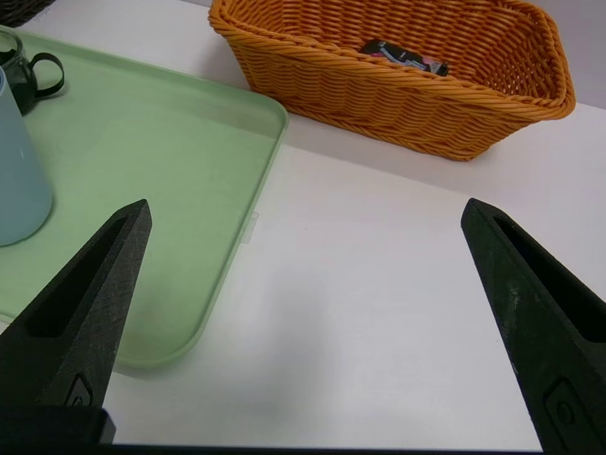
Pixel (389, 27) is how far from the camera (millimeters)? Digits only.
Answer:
450
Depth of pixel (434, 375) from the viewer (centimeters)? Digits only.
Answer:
26.0
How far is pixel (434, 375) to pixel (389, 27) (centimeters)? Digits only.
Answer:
36.2
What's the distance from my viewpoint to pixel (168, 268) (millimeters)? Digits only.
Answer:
270
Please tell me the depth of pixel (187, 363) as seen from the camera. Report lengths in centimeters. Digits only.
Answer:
23.7
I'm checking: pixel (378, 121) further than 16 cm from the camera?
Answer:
yes
